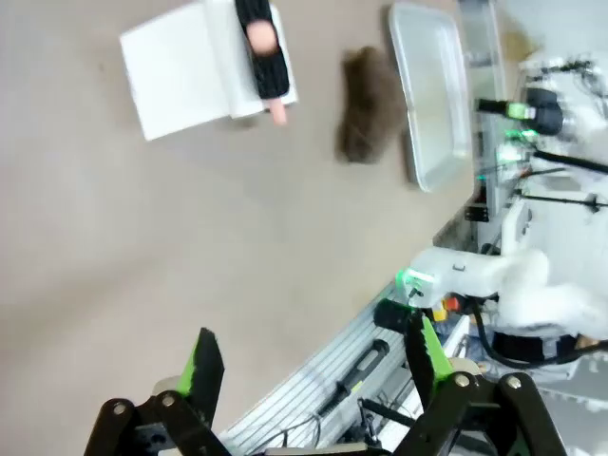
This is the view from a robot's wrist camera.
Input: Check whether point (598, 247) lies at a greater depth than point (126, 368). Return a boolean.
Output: True
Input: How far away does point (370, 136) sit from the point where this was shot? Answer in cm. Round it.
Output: 44
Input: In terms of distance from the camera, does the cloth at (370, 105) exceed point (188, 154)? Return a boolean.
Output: True
